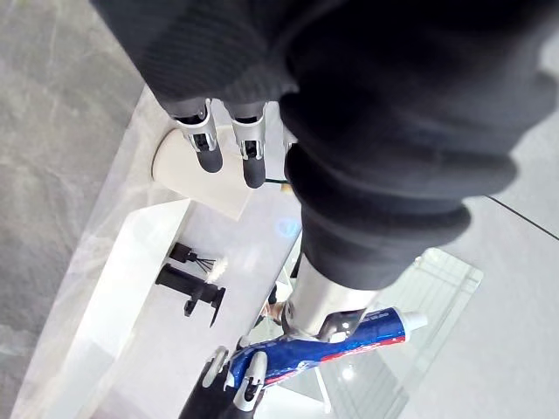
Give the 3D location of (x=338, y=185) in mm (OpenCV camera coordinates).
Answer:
(13, -9, 69)

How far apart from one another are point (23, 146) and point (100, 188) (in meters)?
0.068

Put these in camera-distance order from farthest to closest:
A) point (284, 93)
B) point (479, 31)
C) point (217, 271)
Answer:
point (217, 271)
point (284, 93)
point (479, 31)

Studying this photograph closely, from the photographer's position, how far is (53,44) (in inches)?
8.39

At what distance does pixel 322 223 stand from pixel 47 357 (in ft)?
1.118

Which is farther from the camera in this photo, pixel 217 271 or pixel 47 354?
pixel 217 271

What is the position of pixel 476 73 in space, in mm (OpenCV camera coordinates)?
(30, -23, 42)

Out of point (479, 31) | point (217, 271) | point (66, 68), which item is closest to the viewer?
point (479, 31)

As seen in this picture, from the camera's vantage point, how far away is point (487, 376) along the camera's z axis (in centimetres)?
106.7

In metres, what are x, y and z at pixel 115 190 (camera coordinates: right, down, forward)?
(-0.155, -0.026, 0.240)

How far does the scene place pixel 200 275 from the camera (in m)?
0.732

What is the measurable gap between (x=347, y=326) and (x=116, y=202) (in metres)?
0.230

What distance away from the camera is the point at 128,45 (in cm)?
6.7

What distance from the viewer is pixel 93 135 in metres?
0.230

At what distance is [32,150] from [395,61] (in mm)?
297

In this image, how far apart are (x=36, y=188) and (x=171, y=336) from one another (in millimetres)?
679

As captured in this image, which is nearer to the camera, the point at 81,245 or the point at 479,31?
the point at 479,31

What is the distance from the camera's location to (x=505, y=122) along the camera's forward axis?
4.9 cm

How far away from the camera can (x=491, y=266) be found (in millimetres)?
979

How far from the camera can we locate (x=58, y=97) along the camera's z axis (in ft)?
0.724

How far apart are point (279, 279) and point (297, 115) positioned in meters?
0.768

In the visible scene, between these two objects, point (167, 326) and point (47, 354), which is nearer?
point (47, 354)

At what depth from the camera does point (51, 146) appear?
0.743 feet
